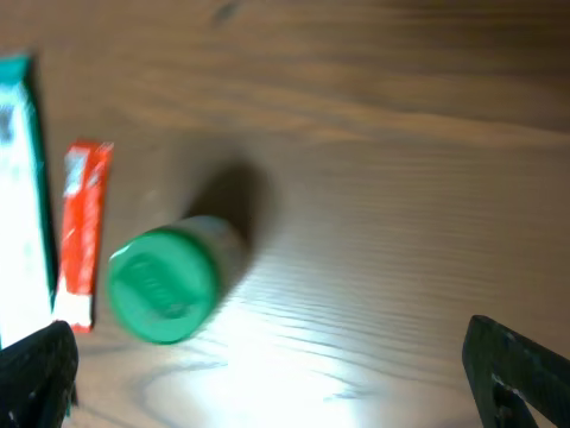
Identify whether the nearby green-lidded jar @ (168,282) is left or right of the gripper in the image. Left
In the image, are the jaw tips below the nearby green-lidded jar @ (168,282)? Yes
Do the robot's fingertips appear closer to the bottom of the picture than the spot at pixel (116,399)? No
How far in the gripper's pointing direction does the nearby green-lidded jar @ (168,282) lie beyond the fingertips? 4.2 inches
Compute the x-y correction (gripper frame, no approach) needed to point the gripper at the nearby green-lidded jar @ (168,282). Left 2.1 inches / down 2.1 inches
